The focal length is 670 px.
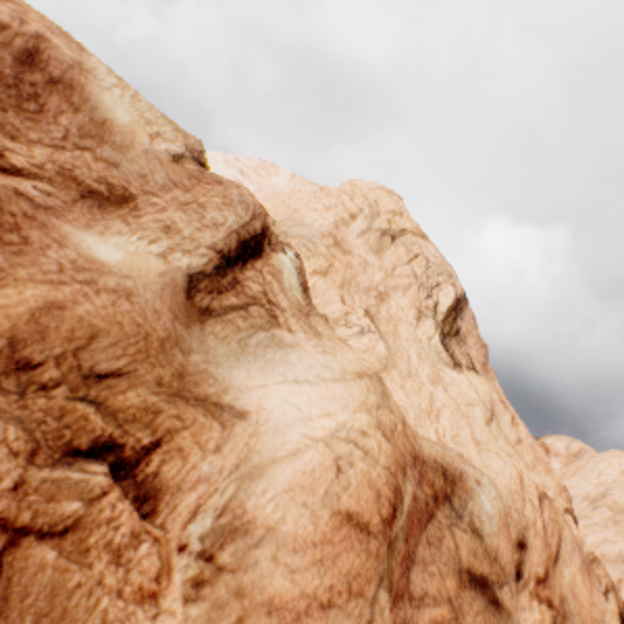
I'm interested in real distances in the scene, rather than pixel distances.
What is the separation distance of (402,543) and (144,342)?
532 centimetres

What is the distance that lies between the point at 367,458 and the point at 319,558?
1.76 meters

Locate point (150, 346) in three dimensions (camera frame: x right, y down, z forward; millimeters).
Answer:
(-2449, 552, 11057)

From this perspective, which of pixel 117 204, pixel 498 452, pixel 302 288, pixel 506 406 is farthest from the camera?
pixel 506 406

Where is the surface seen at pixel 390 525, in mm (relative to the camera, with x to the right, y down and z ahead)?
(1312, 3481, 10753)

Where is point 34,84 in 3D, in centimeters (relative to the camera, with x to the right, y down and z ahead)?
(-488, -410, 1304)

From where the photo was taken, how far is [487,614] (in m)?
12.6

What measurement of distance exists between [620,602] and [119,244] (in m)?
18.5

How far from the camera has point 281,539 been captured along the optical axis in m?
10.1

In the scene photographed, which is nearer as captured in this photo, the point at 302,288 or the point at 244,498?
the point at 244,498

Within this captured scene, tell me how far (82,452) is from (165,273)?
3.22 m

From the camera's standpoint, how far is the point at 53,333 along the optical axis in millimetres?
10598

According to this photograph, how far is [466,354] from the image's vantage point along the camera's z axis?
2028 cm

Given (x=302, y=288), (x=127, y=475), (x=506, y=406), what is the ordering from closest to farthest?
(x=127, y=475), (x=302, y=288), (x=506, y=406)

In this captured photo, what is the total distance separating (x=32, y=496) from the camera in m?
9.68

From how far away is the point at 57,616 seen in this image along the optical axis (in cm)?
935

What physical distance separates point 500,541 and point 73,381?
8873mm

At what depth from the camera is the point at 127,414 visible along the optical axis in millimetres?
10360

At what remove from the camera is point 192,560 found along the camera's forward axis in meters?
9.76

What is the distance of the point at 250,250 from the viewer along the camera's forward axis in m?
13.0

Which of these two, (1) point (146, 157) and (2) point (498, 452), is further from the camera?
(2) point (498, 452)

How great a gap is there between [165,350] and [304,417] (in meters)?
2.48

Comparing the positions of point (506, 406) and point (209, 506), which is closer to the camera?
point (209, 506)
